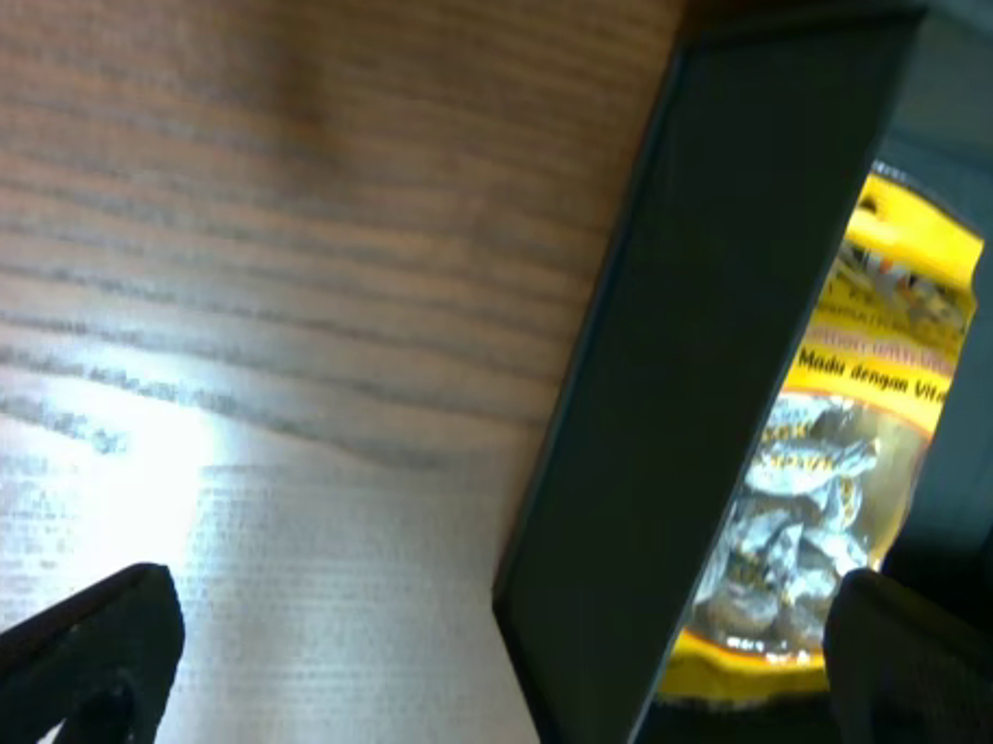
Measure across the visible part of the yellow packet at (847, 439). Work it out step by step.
Actual span ~ 16.2 cm
Opposite edges: (735, 704), (943, 213)
Span in pixels = sqrt((943 - 735)**2 + (704 - 213)**2) = 533 px
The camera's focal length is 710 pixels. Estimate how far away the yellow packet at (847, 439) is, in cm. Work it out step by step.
Depth = focal length * actual span / span in pixels = 710 * 16.2 / 533 = 21.6 cm
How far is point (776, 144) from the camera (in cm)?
14.6
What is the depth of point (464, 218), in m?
0.191
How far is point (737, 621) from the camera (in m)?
0.197
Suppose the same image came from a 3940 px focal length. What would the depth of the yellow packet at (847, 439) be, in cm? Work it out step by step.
Depth = focal length * actual span / span in pixels = 3940 * 16.2 / 533 = 119.8 cm
